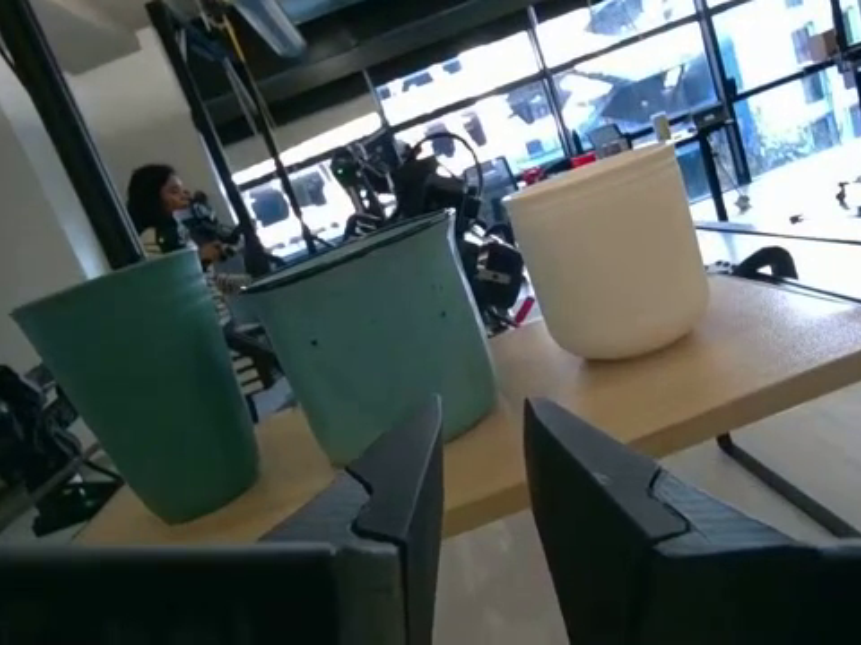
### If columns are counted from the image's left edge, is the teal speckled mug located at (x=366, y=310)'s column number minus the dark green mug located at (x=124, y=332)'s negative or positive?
positive

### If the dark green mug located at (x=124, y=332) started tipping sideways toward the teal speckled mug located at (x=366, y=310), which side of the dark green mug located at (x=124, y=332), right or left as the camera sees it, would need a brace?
right

